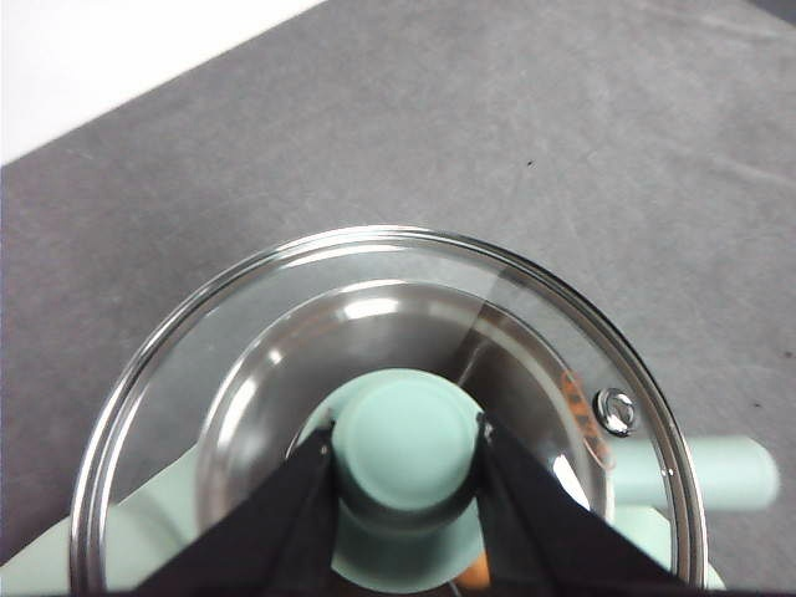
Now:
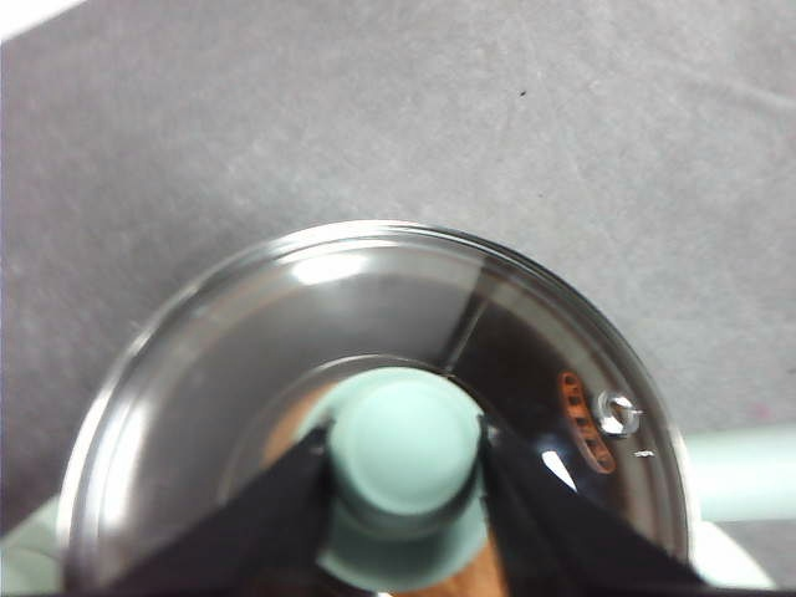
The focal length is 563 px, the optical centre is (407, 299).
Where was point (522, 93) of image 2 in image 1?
[529, 163]
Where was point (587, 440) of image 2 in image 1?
moved
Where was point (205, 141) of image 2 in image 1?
[267, 197]
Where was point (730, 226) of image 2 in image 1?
[705, 280]
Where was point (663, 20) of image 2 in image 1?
[655, 102]
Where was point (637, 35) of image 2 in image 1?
[631, 115]
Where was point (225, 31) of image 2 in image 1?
[285, 108]
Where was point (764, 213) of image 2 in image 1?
[736, 269]
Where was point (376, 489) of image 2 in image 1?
moved
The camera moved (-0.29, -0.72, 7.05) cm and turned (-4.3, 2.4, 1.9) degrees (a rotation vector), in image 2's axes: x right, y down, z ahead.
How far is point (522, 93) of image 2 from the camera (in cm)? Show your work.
Same point in image 1: (529, 163)
Lens distortion: small
Without the rotation = (529, 163) rotated by (4.3, -2.4, -1.9) degrees = (502, 115)
Shift in y = 115 - 93 = 22 px
Pixels from centre = 115 - 299 = -184 px
Depth = (focal length · move down - pixels from centre · move ahead) / shift = (563 · (-0.72) - (-184) · 7.05) / 22 = (-405.36 - (-1297.2)) / 22 = 891.84 / 22 = 40.5 cm
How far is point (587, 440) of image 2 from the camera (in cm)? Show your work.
Same point in image 1: it moved, so can't triangulate
Estimated depth ≈ 16.3 cm
